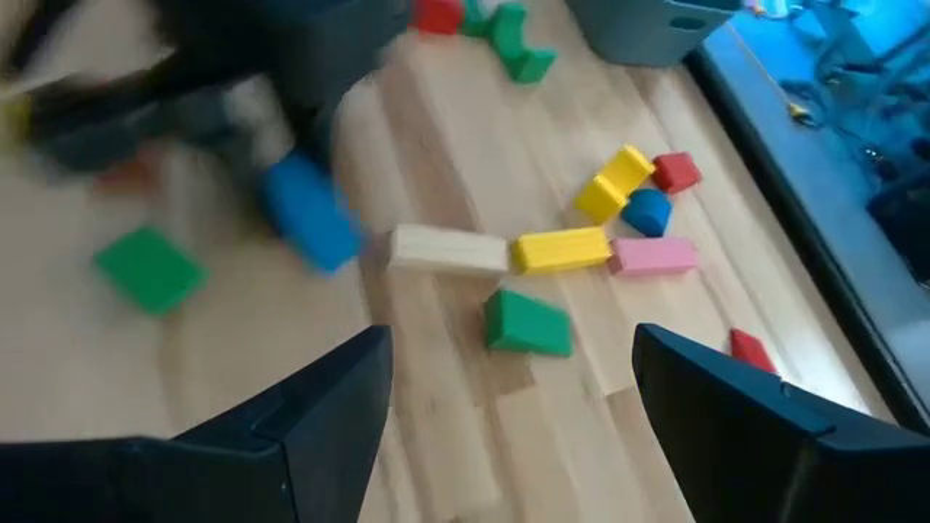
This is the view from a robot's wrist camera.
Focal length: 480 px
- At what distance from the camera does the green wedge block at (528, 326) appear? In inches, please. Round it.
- It's about 11 inches away.
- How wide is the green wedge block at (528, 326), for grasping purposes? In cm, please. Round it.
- Looks like 3 centimetres.
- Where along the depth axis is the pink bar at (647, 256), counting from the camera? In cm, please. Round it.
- It's roughly 35 centimetres from the lens.
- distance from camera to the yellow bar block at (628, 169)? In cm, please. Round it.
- Depth: 37 centimetres.
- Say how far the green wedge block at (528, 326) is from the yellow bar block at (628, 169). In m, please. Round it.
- About 0.17 metres, straight-line.
